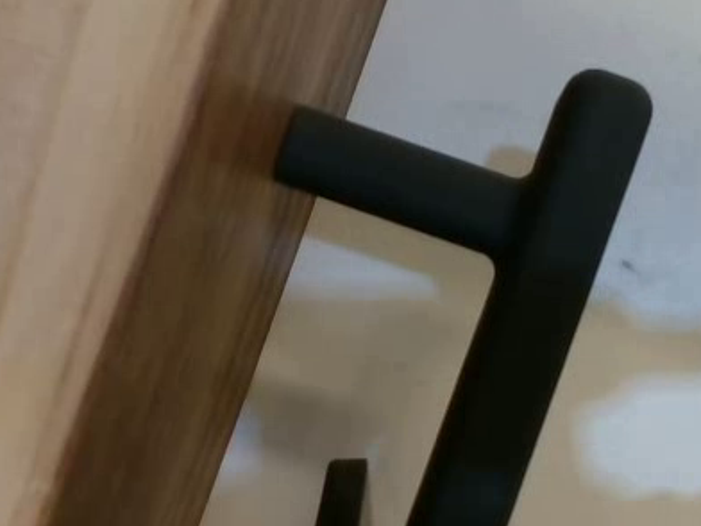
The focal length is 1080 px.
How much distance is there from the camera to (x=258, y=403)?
24.3cm

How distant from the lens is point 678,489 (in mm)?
232

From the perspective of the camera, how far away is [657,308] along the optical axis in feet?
0.774

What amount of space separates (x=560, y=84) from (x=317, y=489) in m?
0.106

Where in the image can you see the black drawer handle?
[523,339]

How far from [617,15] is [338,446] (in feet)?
0.377

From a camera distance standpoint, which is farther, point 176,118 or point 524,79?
point 524,79

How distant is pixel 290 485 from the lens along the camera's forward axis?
241 mm

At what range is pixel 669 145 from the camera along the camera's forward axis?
0.782 ft

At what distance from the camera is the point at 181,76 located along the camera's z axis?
11.4 centimetres

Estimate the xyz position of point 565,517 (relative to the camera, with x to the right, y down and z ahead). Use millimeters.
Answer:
(47, 56, 234)

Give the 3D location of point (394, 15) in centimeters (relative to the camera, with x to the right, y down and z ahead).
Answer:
(1.0, -5.6, 24.8)

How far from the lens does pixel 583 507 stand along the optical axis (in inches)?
9.21

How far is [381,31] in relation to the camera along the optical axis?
24.8 centimetres

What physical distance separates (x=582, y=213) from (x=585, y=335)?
0.071 m

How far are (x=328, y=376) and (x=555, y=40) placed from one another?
91 millimetres

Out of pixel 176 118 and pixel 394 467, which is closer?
pixel 176 118

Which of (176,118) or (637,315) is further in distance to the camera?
(637,315)
